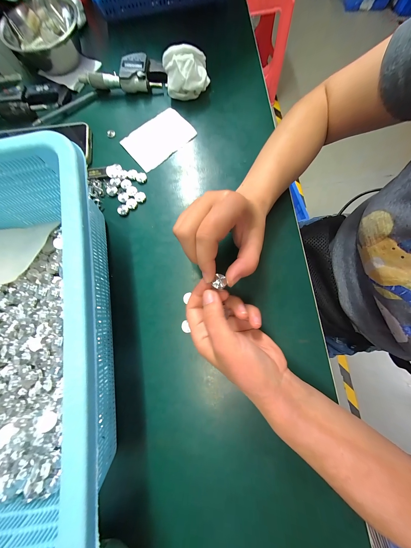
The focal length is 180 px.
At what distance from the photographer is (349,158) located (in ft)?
1.618

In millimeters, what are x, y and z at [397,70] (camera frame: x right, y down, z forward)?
(171, -182, 157)

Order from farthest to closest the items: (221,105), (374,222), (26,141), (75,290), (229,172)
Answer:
(221,105) → (229,172) → (374,222) → (26,141) → (75,290)

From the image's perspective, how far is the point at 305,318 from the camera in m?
0.224

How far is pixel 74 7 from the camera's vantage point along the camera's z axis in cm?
29.5

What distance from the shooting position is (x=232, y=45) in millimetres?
327

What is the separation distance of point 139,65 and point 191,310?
0.401 meters

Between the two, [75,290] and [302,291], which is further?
[302,291]

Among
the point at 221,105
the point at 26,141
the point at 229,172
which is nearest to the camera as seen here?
the point at 26,141

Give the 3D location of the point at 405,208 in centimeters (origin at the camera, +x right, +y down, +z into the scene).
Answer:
(19.4, -6.4, 17.1)

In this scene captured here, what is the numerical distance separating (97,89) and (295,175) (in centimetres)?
36.5

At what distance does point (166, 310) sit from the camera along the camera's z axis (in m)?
0.234

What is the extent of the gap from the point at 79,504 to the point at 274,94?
86.95 inches

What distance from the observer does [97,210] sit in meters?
0.240

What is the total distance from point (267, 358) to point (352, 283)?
0.704ft

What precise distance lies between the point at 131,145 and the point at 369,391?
1.724 m

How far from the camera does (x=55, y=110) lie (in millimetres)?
300

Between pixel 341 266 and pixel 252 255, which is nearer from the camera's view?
pixel 252 255

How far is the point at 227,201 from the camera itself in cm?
14.3

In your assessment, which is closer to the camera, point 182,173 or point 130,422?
point 130,422

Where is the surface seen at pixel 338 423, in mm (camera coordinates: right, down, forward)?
(117, 131, 154)

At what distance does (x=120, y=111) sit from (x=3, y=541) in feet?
1.709

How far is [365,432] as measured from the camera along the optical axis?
0.167 meters
